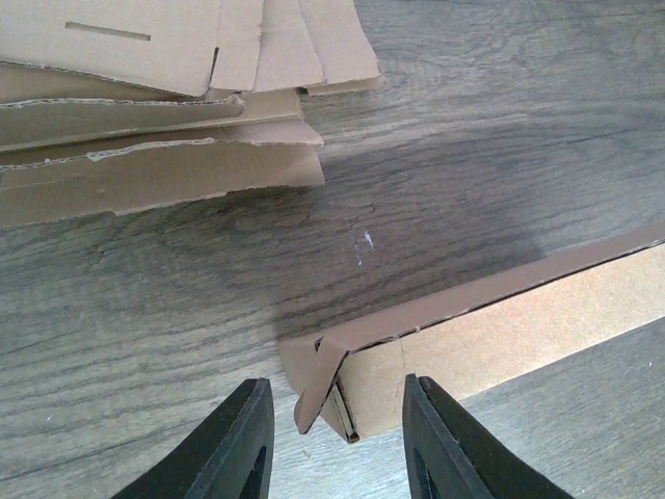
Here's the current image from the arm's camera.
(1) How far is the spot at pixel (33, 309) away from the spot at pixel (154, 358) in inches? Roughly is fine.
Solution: 3
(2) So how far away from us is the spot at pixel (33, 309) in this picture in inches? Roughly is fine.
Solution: 9
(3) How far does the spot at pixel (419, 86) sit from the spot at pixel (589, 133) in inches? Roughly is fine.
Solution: 6
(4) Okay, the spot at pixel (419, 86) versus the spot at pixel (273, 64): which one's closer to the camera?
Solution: spot at pixel (273, 64)
